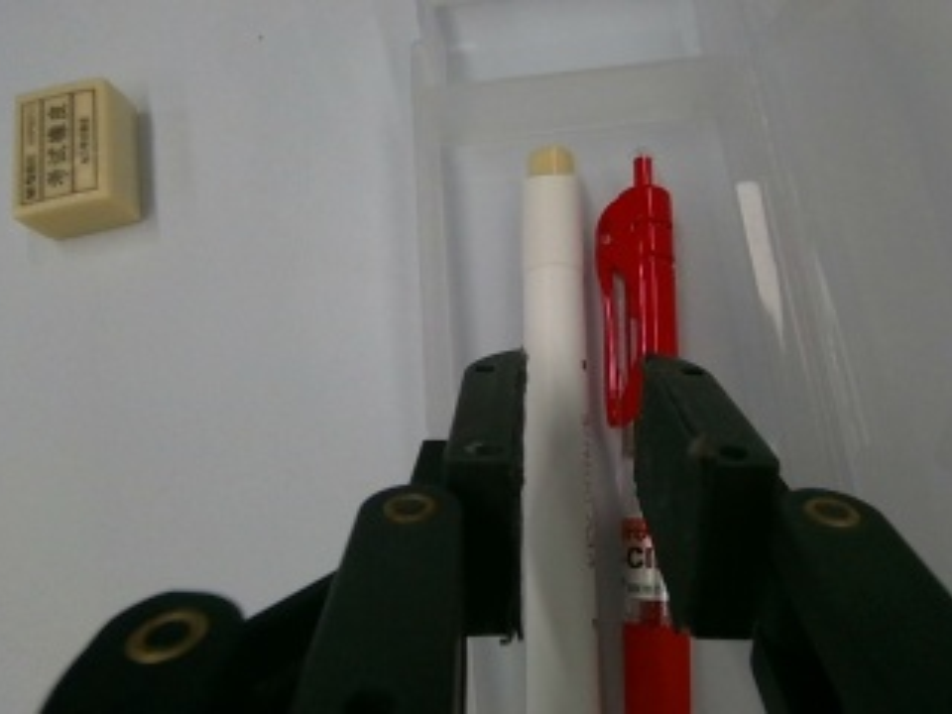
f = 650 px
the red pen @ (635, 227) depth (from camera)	13.1 cm
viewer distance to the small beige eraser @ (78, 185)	14.2 cm
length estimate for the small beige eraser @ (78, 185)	3.4 cm
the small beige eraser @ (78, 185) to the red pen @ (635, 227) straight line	12.2 cm
